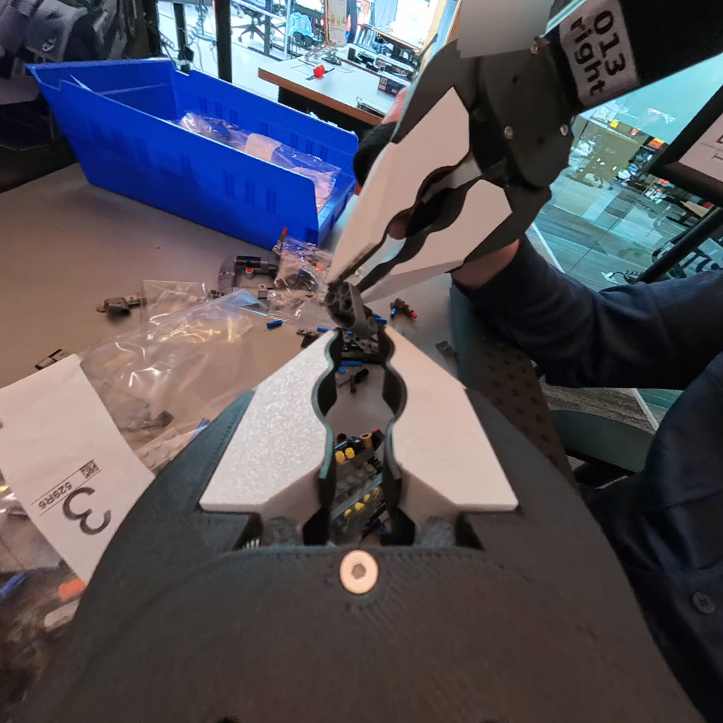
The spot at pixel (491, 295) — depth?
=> 12.8 inches
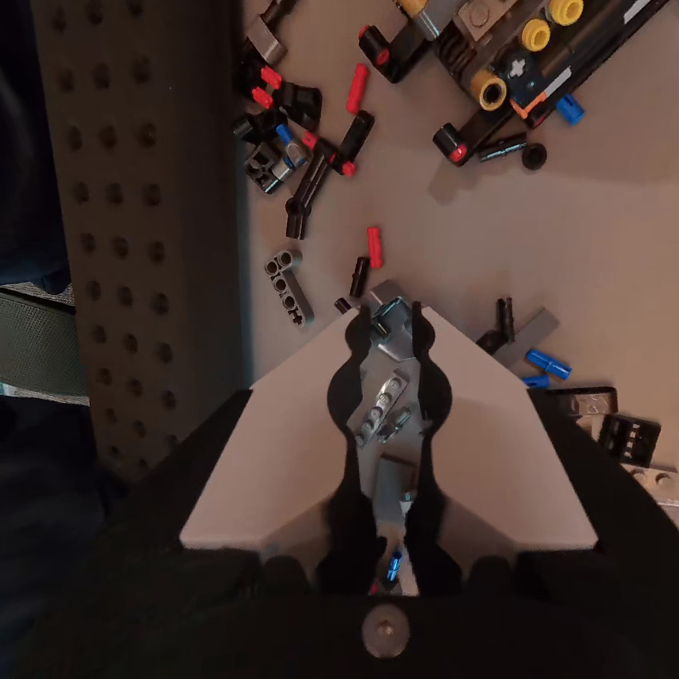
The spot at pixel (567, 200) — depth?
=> 5.1 inches
